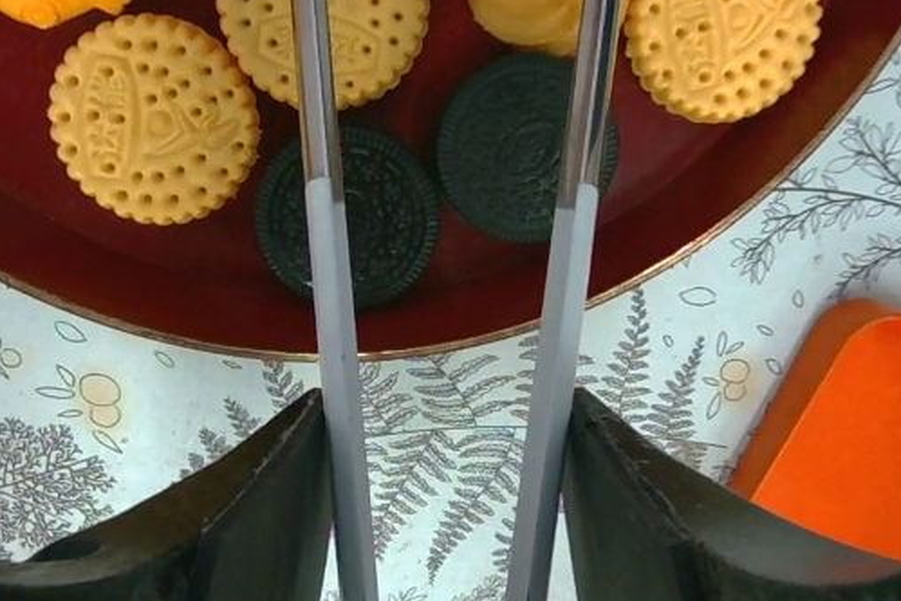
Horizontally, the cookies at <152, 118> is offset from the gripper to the left.
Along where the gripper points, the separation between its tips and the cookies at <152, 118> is 6.8 cm.
